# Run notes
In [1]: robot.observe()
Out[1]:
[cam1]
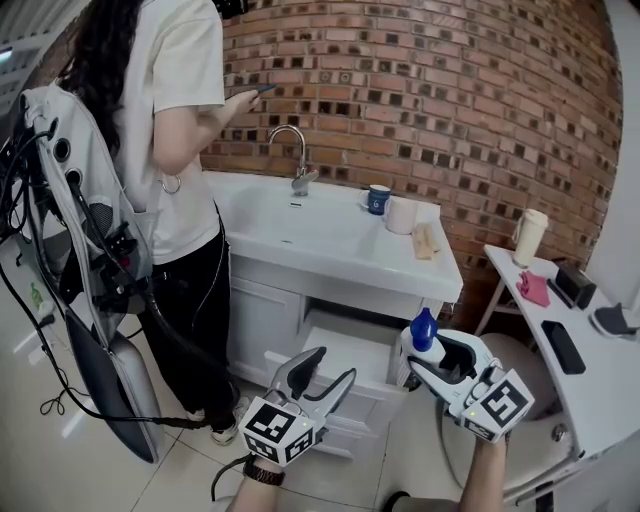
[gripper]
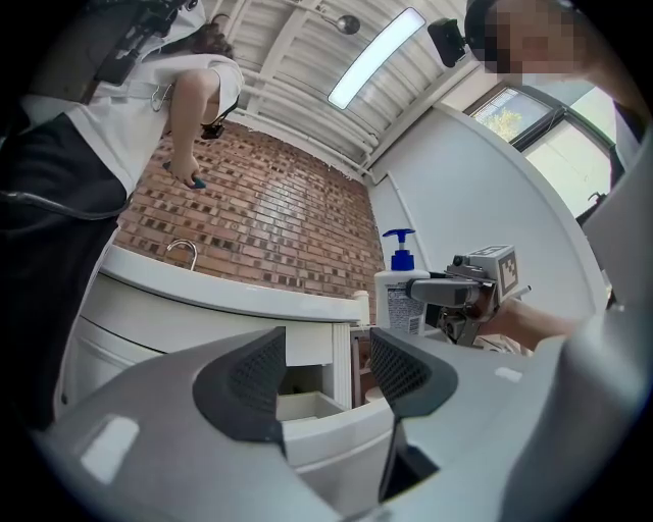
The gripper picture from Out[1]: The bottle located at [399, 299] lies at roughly 17.3 cm from the camera.
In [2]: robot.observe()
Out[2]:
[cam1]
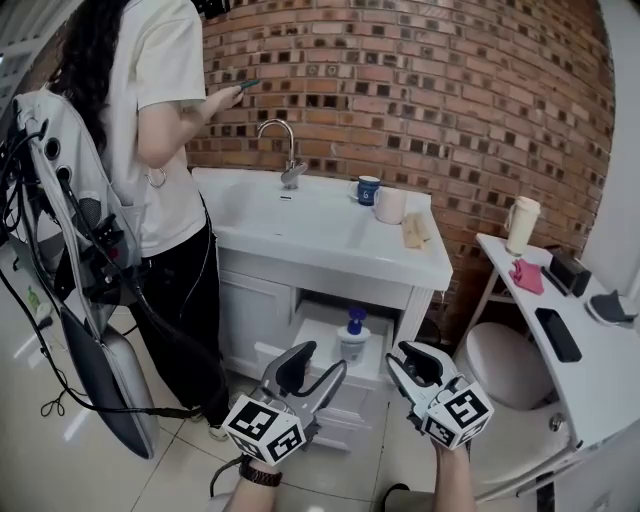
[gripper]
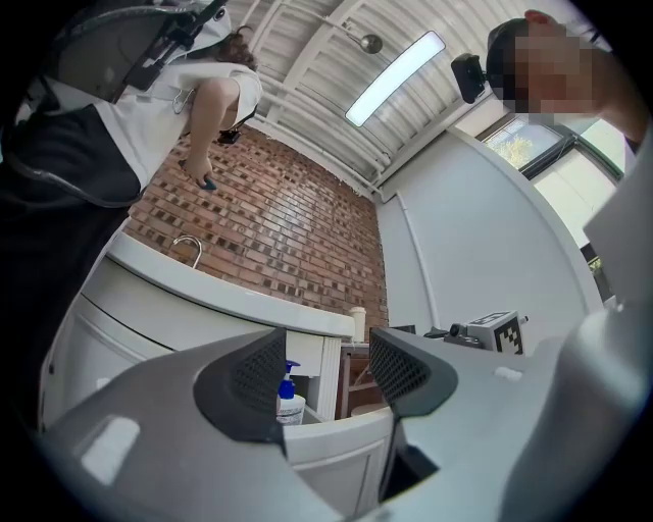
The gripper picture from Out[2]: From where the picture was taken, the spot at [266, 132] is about 130.9 cm away.
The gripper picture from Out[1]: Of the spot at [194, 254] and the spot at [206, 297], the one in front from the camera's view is the spot at [206, 297].
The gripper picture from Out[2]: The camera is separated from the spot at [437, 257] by 118.7 cm.
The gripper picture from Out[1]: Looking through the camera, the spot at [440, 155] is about 117.5 cm away.
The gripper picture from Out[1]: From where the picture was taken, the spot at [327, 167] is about 160.9 cm away.
